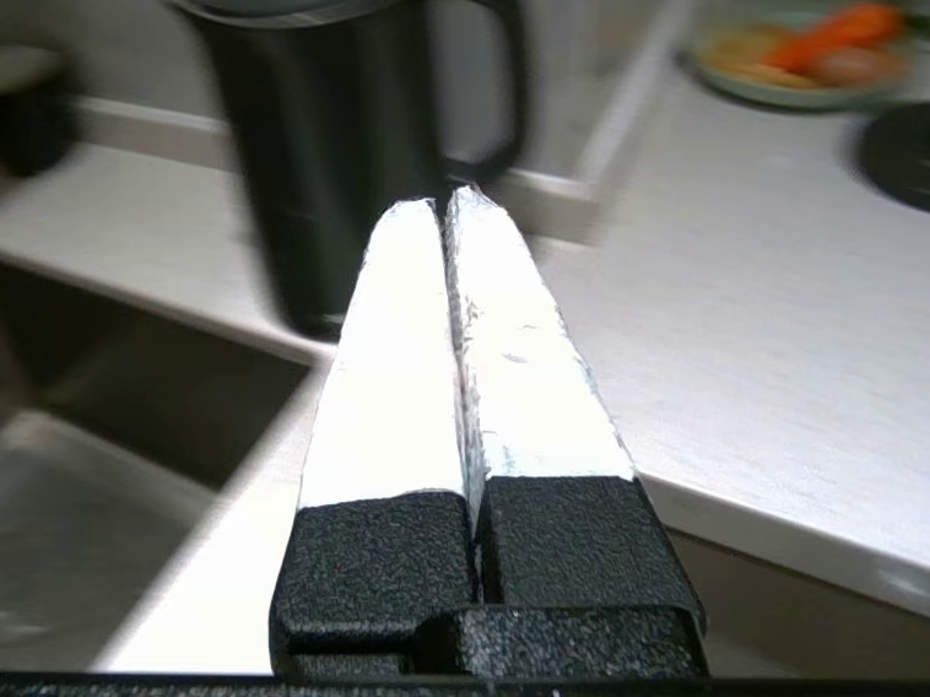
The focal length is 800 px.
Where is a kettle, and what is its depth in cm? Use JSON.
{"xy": [304, 7], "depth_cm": 39.2}
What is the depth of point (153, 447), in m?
0.736
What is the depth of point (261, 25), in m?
0.394
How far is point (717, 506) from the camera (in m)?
0.419
